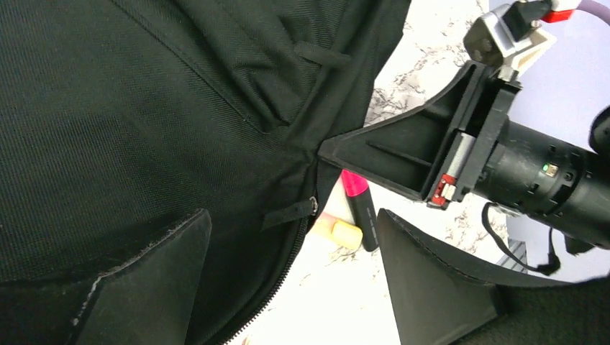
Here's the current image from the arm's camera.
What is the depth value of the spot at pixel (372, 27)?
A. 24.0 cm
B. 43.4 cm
A
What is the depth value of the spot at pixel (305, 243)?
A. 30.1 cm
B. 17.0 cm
A
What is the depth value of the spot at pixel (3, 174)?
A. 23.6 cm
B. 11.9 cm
B
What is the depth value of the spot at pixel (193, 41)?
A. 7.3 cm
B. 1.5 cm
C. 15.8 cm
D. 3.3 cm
C
